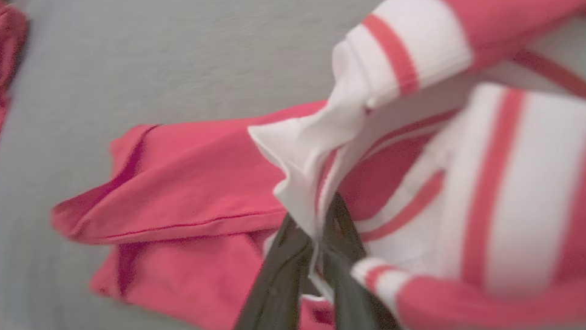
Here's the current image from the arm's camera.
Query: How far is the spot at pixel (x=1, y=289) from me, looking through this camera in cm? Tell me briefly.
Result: 31.9cm or so.
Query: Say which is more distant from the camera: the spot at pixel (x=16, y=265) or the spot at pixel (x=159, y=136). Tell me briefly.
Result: The spot at pixel (x=16, y=265) is more distant.
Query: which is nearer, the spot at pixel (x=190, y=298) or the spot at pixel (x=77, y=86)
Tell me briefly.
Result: The nearer one is the spot at pixel (x=190, y=298).
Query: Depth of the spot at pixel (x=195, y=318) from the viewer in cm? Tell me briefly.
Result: I'd say 17.9cm.
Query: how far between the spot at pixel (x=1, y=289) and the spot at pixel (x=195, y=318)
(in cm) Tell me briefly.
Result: It comes to 29.1cm.
